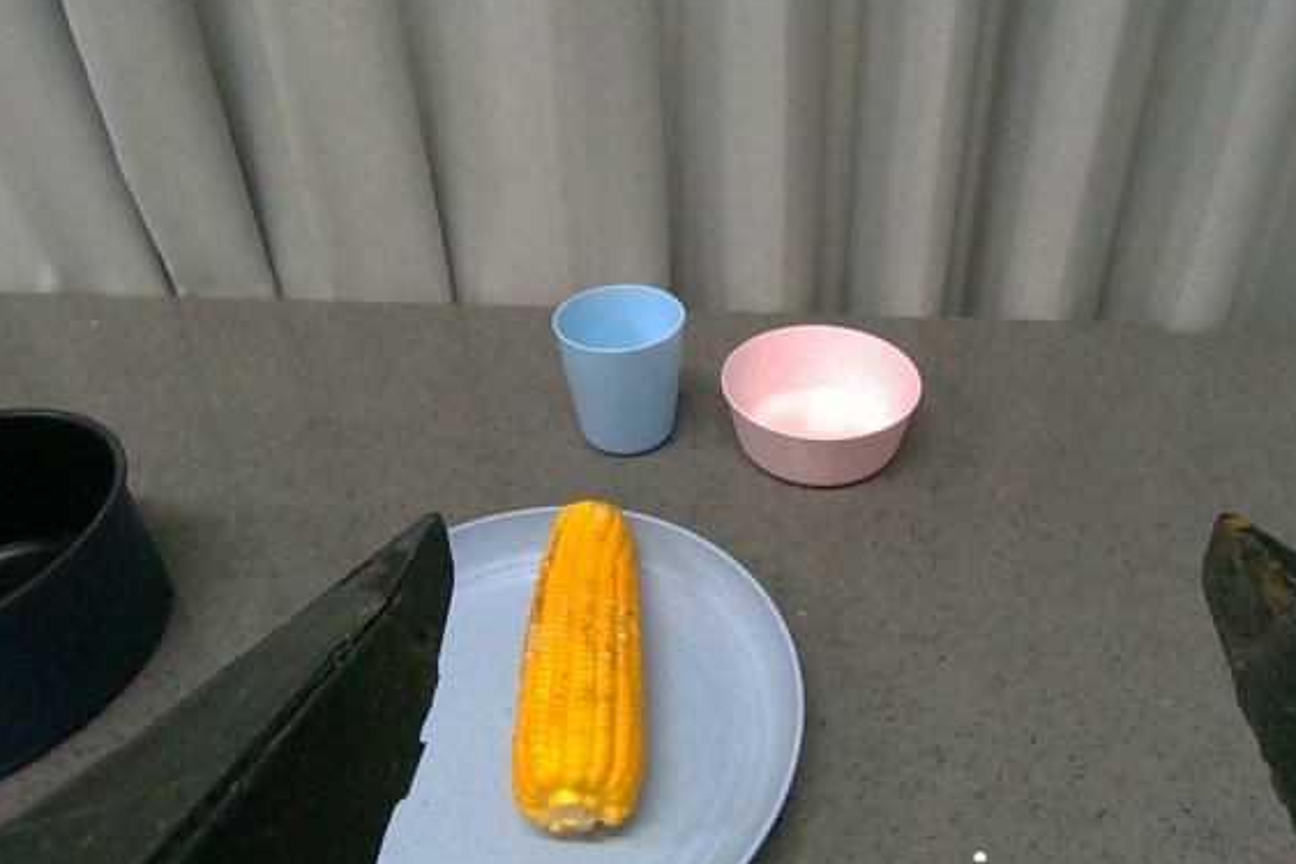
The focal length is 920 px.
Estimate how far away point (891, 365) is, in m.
0.579
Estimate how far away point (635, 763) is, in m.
0.343
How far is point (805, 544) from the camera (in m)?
0.494
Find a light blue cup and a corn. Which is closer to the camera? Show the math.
Light blue cup: at (607, 383), depth ≈ 52.7 cm
Corn: at (582, 729), depth ≈ 33.9 cm
Depths: 33.9 < 52.7
Answer: corn
